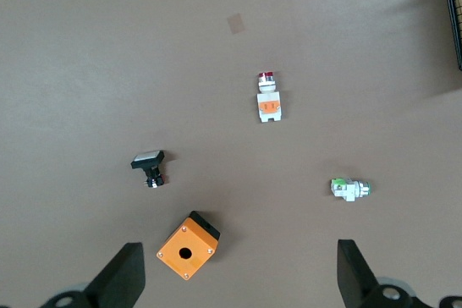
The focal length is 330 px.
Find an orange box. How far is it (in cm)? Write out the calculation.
Location: (191, 245)
Edge pixels: (174, 232), (207, 261)
Size in pixels = sqrt((207 - 174)^2 + (261 - 232)^2) = 44 px
True size ≈ 7.4 cm
Depth = focal length * true size / size in pixels = 330 * 7.4 / 44 = 55.5 cm
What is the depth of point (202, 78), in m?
0.570
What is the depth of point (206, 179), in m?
0.601
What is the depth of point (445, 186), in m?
0.592
